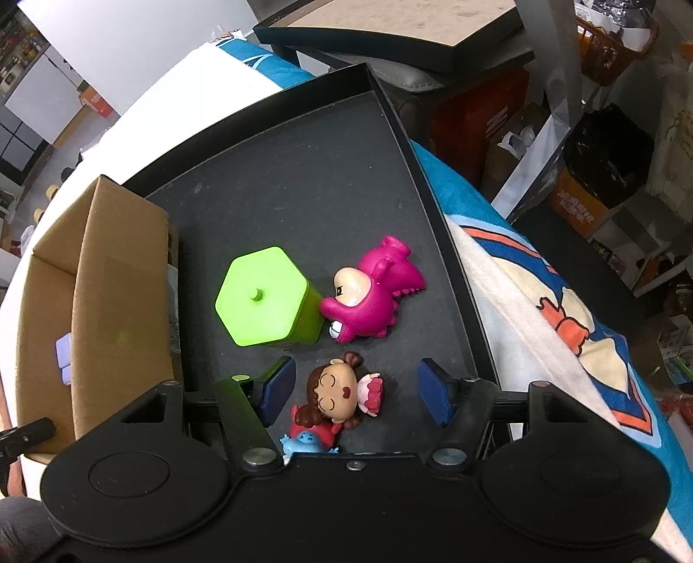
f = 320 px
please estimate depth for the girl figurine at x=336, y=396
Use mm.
Around 163 mm.
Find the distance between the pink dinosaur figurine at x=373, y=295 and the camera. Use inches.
Around 6.7 in.
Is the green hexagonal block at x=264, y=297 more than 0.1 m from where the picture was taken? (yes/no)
Yes.
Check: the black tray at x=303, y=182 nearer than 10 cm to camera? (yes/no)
No.
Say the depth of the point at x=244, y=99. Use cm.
Around 30.0 cm.
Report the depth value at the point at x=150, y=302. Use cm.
Around 19.2 cm.
